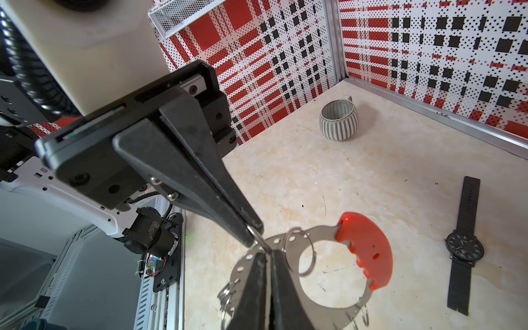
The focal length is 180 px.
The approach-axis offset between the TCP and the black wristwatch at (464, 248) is five inches.
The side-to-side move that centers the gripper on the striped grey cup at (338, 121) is seven inches right.
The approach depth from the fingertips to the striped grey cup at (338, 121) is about sixteen inches.
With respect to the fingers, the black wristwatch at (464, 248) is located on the right.
